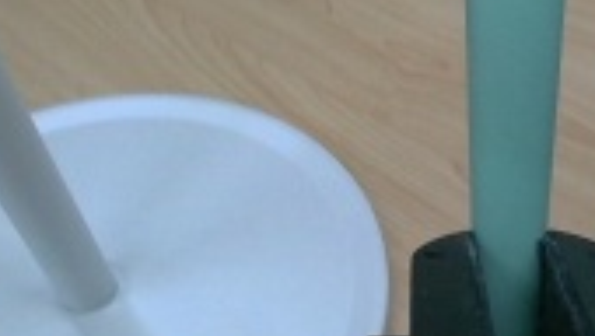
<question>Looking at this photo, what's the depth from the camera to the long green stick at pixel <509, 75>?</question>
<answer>Approximately 84 mm</answer>
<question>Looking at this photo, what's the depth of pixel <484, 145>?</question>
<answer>Approximately 89 mm</answer>
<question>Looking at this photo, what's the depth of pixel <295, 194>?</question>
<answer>Approximately 307 mm</answer>
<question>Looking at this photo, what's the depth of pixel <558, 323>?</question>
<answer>Approximately 85 mm</answer>
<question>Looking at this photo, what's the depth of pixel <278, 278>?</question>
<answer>Approximately 279 mm</answer>
